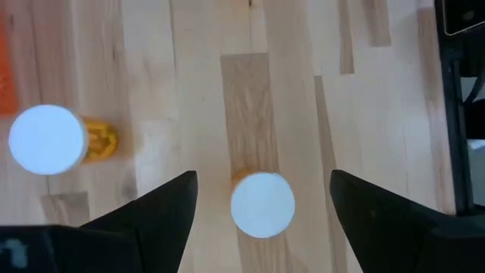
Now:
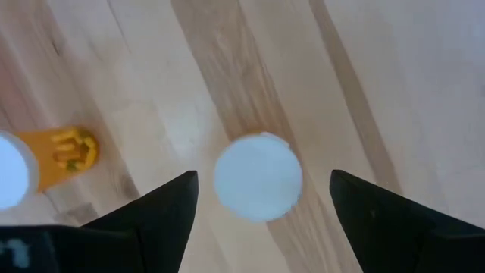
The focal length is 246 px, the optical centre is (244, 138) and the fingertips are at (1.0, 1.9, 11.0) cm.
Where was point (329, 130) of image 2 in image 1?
[306, 184]
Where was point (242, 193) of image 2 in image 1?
[249, 212]
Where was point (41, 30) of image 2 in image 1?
[107, 36]
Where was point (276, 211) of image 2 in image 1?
[270, 232]
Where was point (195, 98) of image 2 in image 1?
[214, 131]
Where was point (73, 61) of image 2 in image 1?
[124, 70]
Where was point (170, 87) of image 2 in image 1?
[198, 116]
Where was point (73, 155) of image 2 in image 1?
[94, 144]
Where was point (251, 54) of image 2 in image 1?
[267, 114]
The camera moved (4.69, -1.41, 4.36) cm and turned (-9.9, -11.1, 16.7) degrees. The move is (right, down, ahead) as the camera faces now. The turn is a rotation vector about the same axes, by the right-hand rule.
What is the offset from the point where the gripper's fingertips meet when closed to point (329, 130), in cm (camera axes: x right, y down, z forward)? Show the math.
Match in image 1: (306, 184)
Lens distortion: small
Without the rotation = (306, 184) rotated by (9.9, 11.1, -16.7) degrees = (364, 115)
Shift in x = 364 - 329 = 35 px
Pixels from centre = 364 - 244 = 120 px
Depth = (focal length × move right - pixels from centre × move ahead) / shift = (246 × 4.69 - 120 × 4.36) / 35 = (1153.74 - 523.2) / 35 = 630.54 / 35 = 18.0 cm
Right of the camera = (x - centre x) × depth / focal length = (329 - 244) × 18.0 / 246 = 6.2 cm
Down from the camera = (y - centre y) × depth / focal length = (130 - 138) × 18.0 / 246 = -0.6 cm
Offset = (right, down, depth) - fingertips = (6.2, -0.6, 18.0) - (1.0, 1.9, 11.0) = (5.2, -2.5, 7.0) cm
Would closing now pinch that exact spot? no
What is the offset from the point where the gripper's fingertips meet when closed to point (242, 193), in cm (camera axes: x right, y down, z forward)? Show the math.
Match in image 1: (249, 212)
Lens distortion: small
Without the rotation = (249, 212) rotated by (9.9, 11.1, -16.7) degrees = (311, 158)
Shift in x = 311 - 242 = 69 px
Pixels from centre = 311 - 244 = 67 px
Depth = (focal length × move right - pixels from centre × move ahead) / shift = (246 × 4.69 - 67 × 4.36) / 69 = (1153.74 - 292.12) / 69 = 861.62 / 69 = 12.5 cm
Right of the camera = (x - centre x) × depth / focal length = (242 - 244) × 12.5 / 246 = -0.1 cm
Down from the camera = (y - centre y) × depth / focal length = (193 - 138) × 12.5 / 246 = 2.8 cm
Offset = (right, down, depth) - fingertips = (-0.1, 2.8, 12.5) - (1.0, 1.9, 11.0) = (-1.1, 0.9, 1.5) cm
Would closing now pinch that exact spot? maybe
